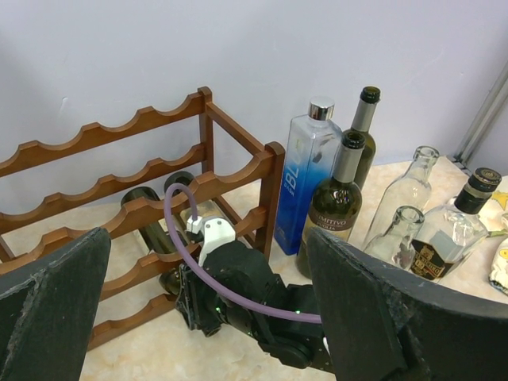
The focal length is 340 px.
Measured left/right from the fingertips, the dark green wine bottle near [145, 218] sits 3.0 inches left.
Counting only the direction the gripper points, the dark green wine bottle near [145, 218] is ahead of the jaw tips by 6.4 inches.
